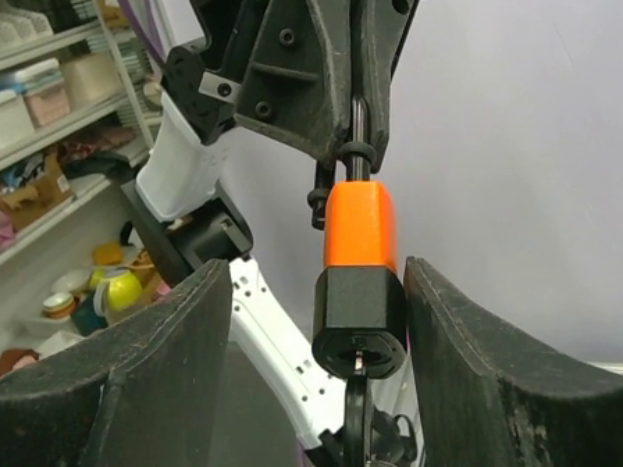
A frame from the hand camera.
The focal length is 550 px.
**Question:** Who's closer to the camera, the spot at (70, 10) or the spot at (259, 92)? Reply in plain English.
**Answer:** Checking the spot at (70, 10) against the spot at (259, 92), the one with less depth is the spot at (259, 92).

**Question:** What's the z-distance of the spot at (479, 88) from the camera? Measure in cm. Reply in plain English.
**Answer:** From the lens, the spot at (479, 88) is about 60.6 centimetres away.

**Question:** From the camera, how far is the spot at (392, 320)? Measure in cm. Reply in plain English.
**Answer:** The distance between the lens and the spot at (392, 320) is 12.2 centimetres.

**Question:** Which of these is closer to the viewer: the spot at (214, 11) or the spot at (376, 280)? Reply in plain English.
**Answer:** Comparing the spot at (214, 11) with the spot at (376, 280), the nearer to the camera is the spot at (376, 280).

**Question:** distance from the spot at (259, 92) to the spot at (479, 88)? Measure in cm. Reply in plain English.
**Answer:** The distance separating the spot at (259, 92) and the spot at (479, 88) is roughly 45.8 centimetres.

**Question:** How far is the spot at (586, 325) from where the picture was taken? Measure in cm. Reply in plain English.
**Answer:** In camera coordinates, the spot at (586, 325) has a depth of 72.2 centimetres.

